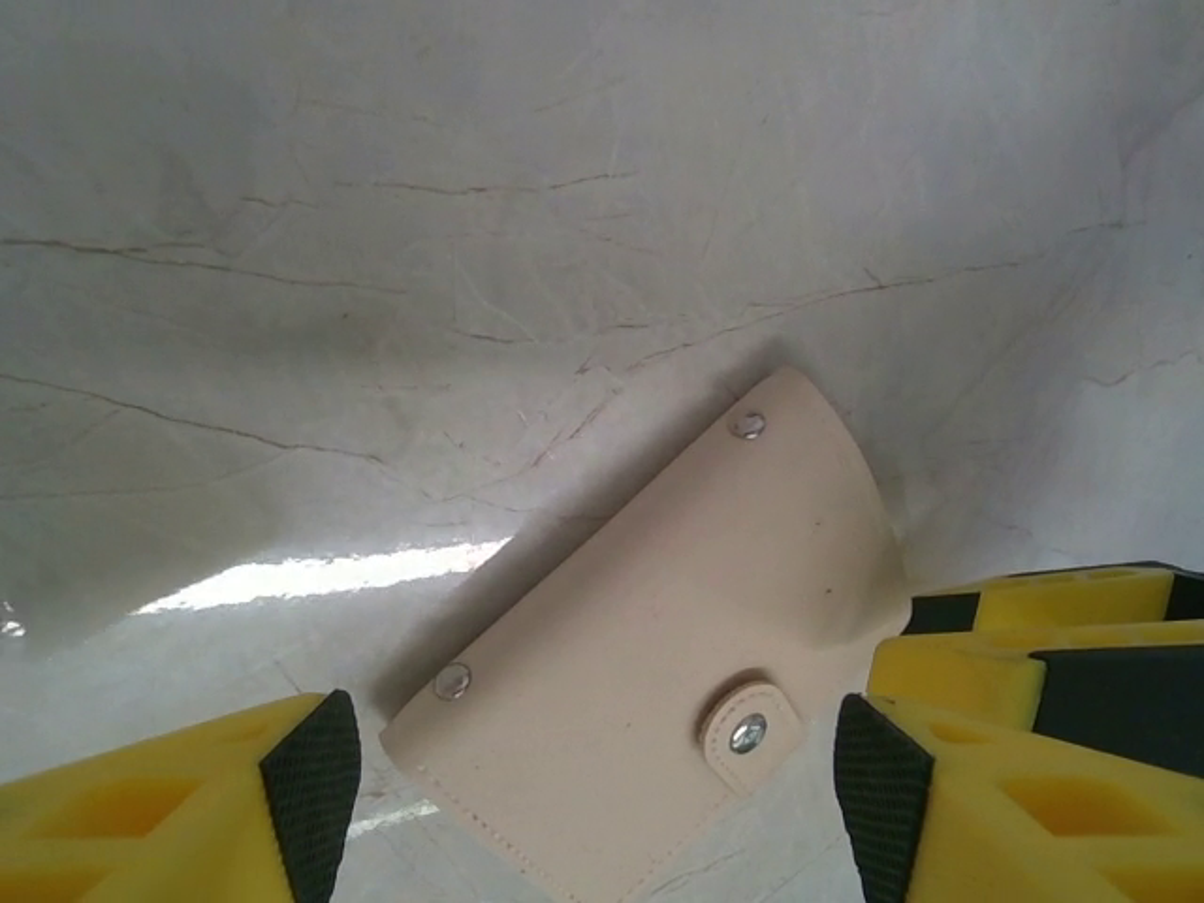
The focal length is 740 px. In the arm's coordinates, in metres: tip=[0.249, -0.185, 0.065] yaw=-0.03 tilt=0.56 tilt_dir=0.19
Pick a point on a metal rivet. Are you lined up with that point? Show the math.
Metal rivet: at (751, 426)
Where the gripper would land: (451, 575)
Offset right in the picture ≈ 0.057 m
Offset up in the picture ≈ 0.022 m
Picture right, in the arm's axes = (cos(yaw), sin(yaw)) = (cos(-0.03), sin(-0.03)) = (1.000, -0.030)
Picture up, in the arm's axes = (-sin(yaw), cos(yaw)) = (0.030, 1.000)
Move = offset right × picture right + offset up × picture up = 0.057 × (1.000, -0.030) + 0.022 × (0.030, 1.000) = (0.058, 0.020) m
Target = tip + move = (0.249, -0.185) + (0.058, 0.020) = (0.307, -0.165) m
Distance to move = √(0.058² + 0.020²) = 0.061 m
Lined up (within 0.02 m)? 0.061 ≥ 0.02, so no
